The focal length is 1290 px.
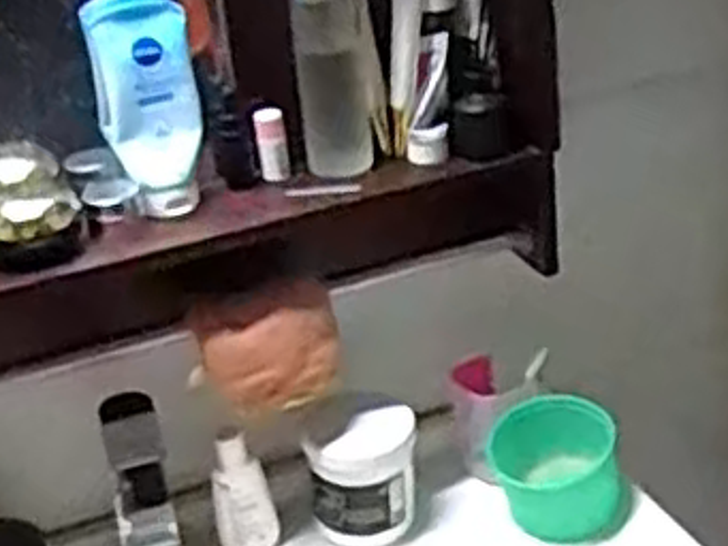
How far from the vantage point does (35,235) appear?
96.6 cm

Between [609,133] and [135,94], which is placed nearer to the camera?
[135,94]

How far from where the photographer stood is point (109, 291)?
3.375 feet

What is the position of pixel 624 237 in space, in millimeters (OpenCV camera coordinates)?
(247, -33, 1214)

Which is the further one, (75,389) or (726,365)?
(726,365)

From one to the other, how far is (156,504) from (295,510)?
7.48 inches

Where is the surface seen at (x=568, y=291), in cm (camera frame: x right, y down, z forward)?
(19.3, 1.7, 120.9)

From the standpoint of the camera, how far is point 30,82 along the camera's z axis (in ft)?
3.422

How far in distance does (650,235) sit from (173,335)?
0.476 metres

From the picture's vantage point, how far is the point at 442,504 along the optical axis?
1156mm

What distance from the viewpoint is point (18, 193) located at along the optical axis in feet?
3.332

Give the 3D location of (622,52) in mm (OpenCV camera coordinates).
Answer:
(241, -206, 1184)

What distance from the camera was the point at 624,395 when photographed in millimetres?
1246

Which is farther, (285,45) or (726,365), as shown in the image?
(726,365)

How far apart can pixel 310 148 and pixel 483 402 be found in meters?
0.274

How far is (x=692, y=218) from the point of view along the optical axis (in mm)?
1240

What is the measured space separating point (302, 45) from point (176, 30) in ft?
0.329

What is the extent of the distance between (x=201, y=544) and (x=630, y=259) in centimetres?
47.6

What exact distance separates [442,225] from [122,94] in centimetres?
28.9

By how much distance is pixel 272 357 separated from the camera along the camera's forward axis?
3.478ft

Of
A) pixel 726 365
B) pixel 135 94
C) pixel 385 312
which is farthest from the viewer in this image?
pixel 726 365

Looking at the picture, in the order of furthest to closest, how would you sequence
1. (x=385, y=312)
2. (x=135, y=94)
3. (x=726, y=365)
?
(x=726, y=365)
(x=385, y=312)
(x=135, y=94)

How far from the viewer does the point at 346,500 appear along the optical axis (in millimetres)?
1115
